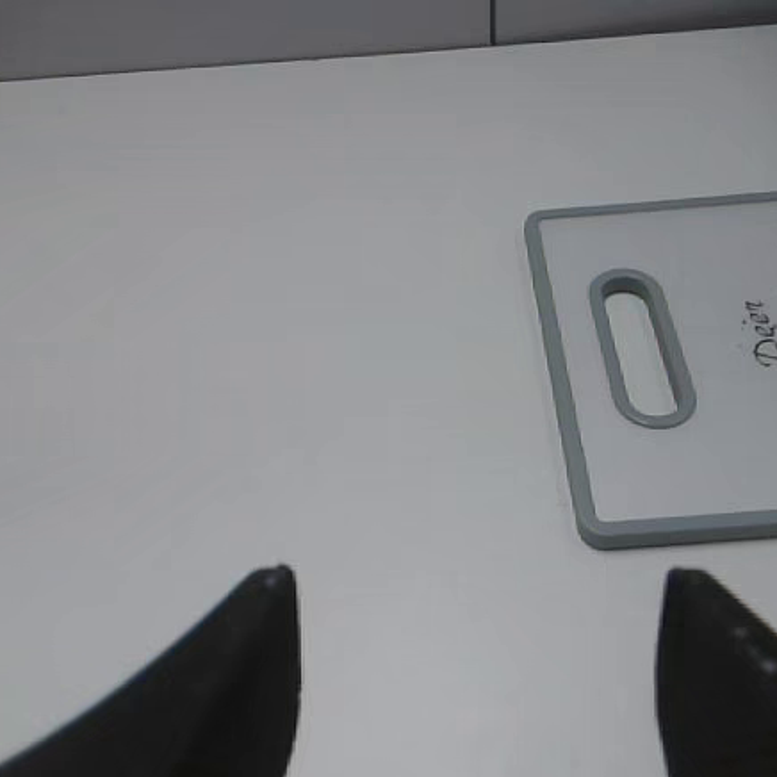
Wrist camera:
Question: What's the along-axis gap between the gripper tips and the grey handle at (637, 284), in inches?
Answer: 14.6 in from the fingertips.

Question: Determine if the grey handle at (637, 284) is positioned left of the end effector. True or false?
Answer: False.

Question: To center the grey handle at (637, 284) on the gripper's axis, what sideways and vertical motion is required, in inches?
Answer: Move 3.6 in right and 1.4 in down.

